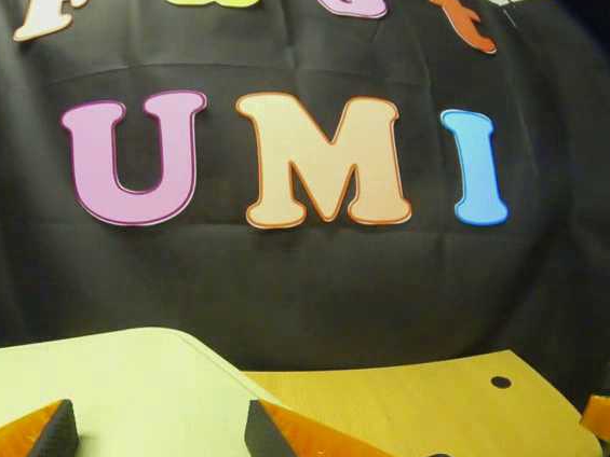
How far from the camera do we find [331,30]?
666 millimetres

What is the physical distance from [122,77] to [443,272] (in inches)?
31.69

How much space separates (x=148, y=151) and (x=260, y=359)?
524 millimetres

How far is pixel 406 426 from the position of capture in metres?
0.454

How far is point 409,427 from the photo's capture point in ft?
1.479

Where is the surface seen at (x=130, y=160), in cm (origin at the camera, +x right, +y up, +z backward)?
(-31.3, 15.3, -56.3)

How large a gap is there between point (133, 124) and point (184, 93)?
12.1 cm

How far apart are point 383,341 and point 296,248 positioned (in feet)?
1.048

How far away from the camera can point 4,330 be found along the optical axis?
1.675 ft

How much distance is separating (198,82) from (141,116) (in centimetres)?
13.6

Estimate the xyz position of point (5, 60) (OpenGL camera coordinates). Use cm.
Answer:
(-60.6, 48.7, -47.1)

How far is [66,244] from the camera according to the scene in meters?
0.539

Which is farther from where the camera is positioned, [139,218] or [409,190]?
[409,190]

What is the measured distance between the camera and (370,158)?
684 mm

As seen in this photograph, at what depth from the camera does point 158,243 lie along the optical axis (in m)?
0.585

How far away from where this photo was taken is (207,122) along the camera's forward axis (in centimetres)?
59.7

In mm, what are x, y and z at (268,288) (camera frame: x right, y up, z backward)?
(-68, -130, -648)

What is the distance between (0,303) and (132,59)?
686 mm

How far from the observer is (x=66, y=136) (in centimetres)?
52.9
